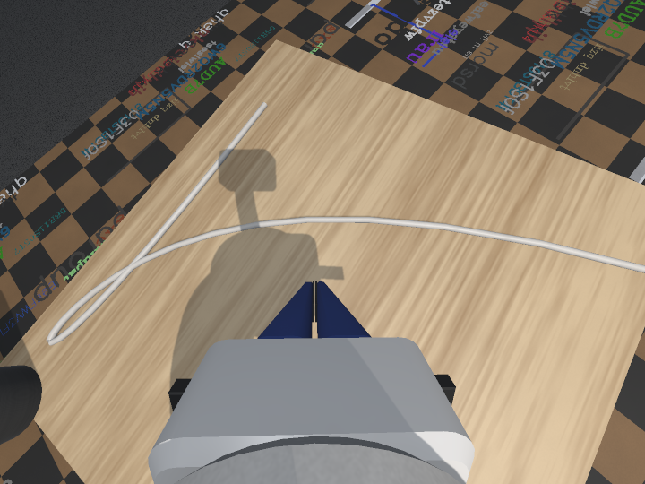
what is distance of the surface at [164, 414] to the camera
(in centimetres)
18.6 cm
Say which is nearer to the lens: the surface at [434, 199] or the surface at [23, 90].
The surface at [434, 199]
What's the spatial distance between the surface at [434, 199] and the surface at [69, 80], in centimetres?
193.5 cm
Can you estimate how far the surface at [23, 90] is from the surface at [327, 25], in centimetres?
195.4 cm
For this image, determine the depth of the surface at [634, 303]. (in centimetres)
17.1 cm
Estimate depth: the surface at [327, 25]. (in centimetres)
27.7 cm
The surface at [164, 414] and the surface at [44, 151]: distance, in centimetres?
162.9 cm
Let me know the depth of the surface at [69, 80]. (in centimetres)
127.1 cm
